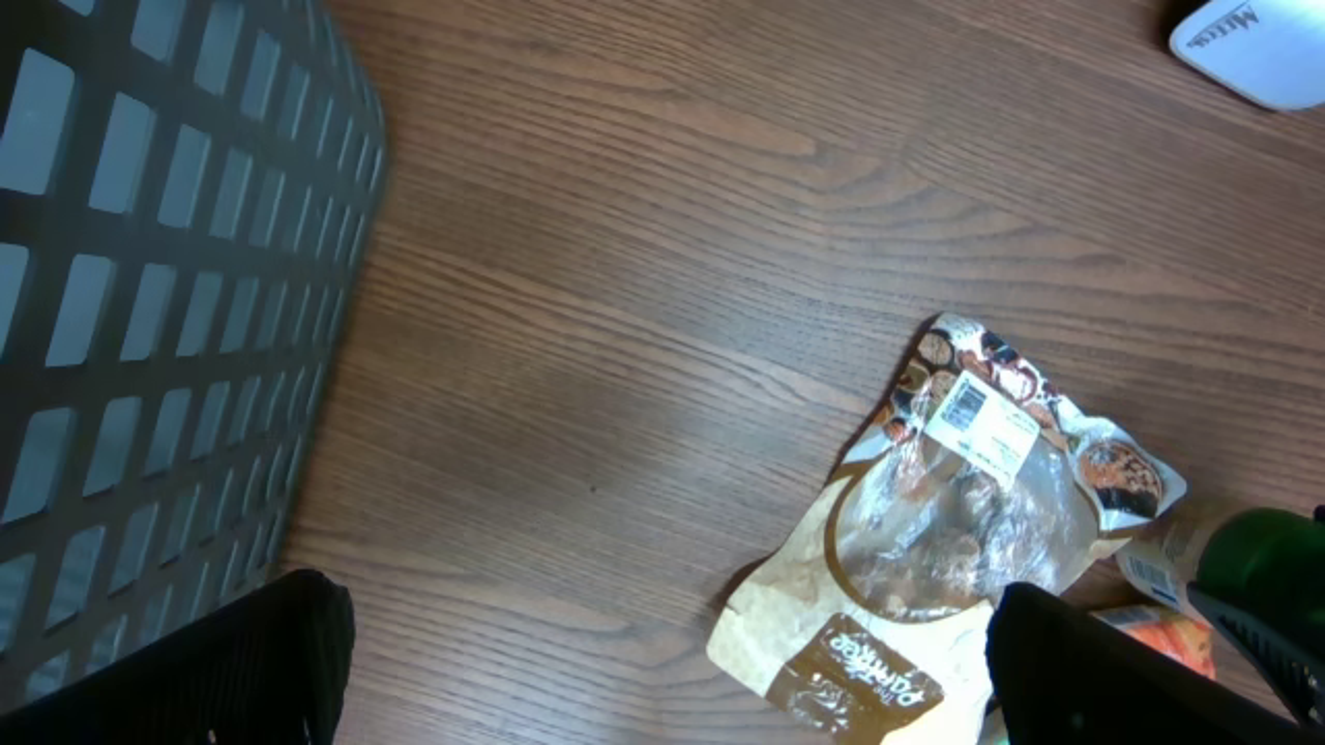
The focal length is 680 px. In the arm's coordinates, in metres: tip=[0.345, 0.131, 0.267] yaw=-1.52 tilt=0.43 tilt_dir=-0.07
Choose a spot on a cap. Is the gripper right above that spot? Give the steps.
Cap: at (1268, 555)
Spot straight below the gripper: (635, 421)
Error right in the image ≈ 0.284 m
Error up in the image ≈ -0.049 m
Image right, in the arm's axes = (cos(yaw), sin(yaw)) = (cos(-1.52), sin(-1.52)) = (0.051, -0.999)
Image up, in the arm's axes = (-sin(yaw), cos(yaw)) = (0.999, 0.051)
Move = error right × image right + error up × image up = 0.284 × (0.051, -0.999) + (-0.049) × (0.999, 0.051) = (-0.034, -0.286) m
Goal = tip + move = (0.345, 0.131) + (-0.034, -0.286) = (0.311, -0.155) m
Distance to move = √((-0.034)² + (-0.286)²) = 0.288 m
Lined up (within 0.02 m)? 0.288 ≥ 0.02, so no
